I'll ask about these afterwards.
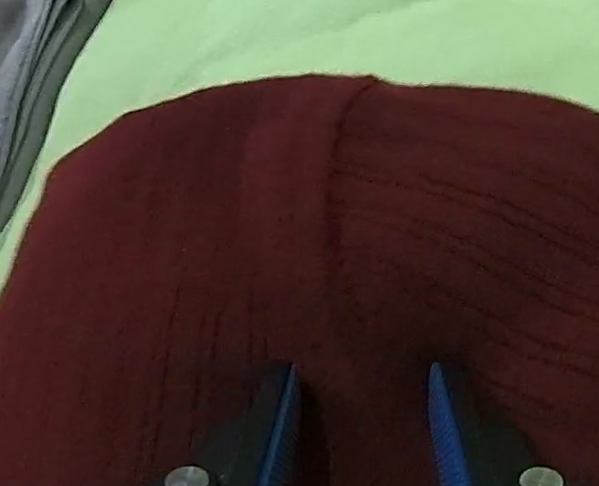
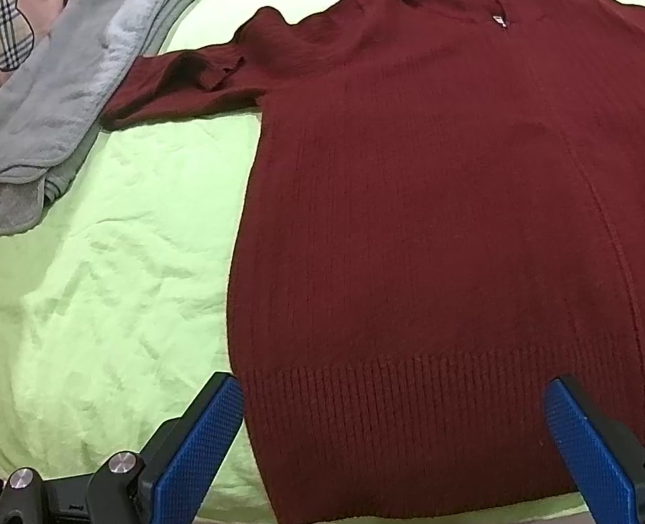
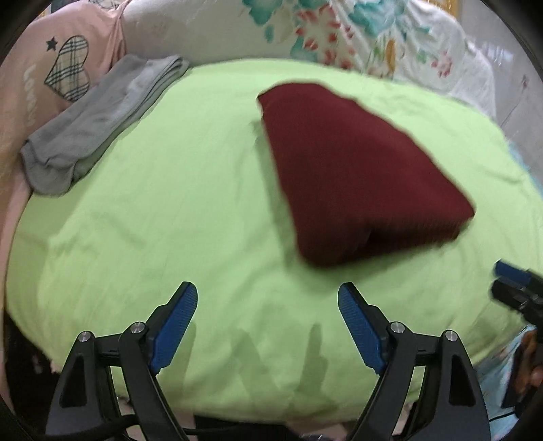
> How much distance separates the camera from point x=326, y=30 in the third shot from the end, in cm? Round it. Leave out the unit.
26
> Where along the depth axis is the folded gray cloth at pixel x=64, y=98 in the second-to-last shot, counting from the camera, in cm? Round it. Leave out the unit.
41
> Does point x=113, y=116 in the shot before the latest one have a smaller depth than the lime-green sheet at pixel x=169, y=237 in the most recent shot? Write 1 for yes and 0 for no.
0
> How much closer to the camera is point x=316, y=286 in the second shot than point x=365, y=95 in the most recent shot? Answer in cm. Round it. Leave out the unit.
16
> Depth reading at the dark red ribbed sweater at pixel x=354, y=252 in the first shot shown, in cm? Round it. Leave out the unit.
13
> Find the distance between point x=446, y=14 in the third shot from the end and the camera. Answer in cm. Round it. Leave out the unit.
21
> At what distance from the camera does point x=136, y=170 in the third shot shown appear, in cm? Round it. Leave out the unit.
25
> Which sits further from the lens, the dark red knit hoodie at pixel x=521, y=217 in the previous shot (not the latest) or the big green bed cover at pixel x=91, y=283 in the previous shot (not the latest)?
big green bed cover
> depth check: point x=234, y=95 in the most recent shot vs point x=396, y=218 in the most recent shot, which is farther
point x=234, y=95 in the most recent shot
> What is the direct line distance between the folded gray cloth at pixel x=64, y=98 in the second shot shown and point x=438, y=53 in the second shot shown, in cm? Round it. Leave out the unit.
44
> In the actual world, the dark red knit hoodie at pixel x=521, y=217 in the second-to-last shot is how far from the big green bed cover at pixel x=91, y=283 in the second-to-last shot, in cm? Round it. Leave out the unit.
31
